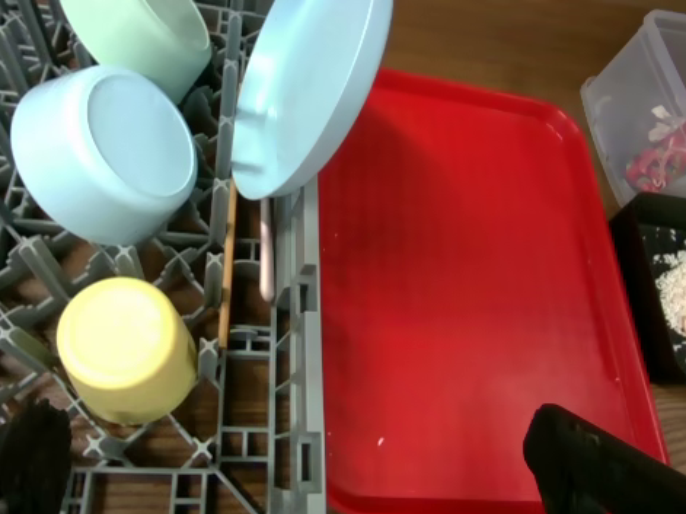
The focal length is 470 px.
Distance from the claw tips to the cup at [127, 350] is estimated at 6.1 inches.
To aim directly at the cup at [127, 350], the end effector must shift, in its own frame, down.
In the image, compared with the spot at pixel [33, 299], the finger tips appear lower.
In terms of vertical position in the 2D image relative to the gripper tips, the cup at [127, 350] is further up.
